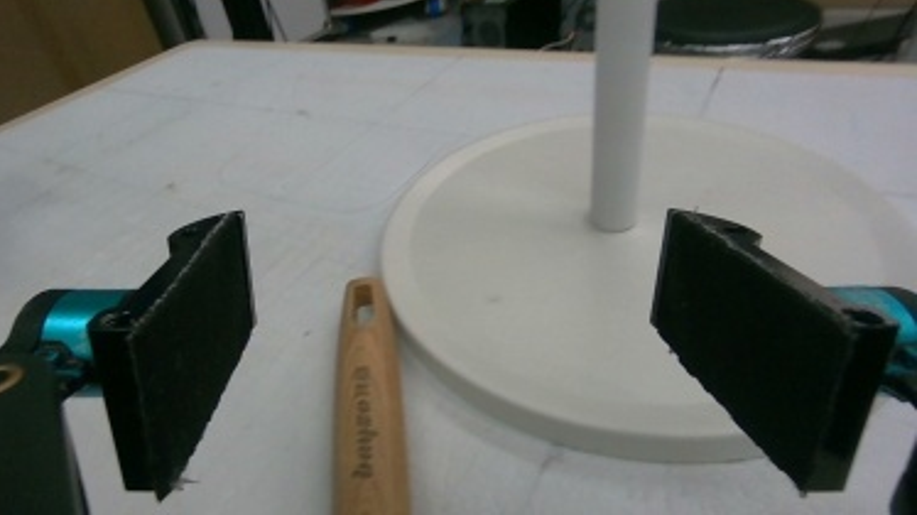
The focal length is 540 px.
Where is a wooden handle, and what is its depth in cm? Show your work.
Position in the image: (369, 410)
Opposite edges: (337, 396), (400, 396)
Span in the image = 400 - 337 = 63 px
Actual span ~ 2.1 cm
Distance from the camera = focal length * actual span / span in the image = 540 * 2.1 / 63 = 18.0 cm
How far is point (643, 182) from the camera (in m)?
0.25
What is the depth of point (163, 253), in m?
0.30
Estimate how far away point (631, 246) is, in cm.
21.4
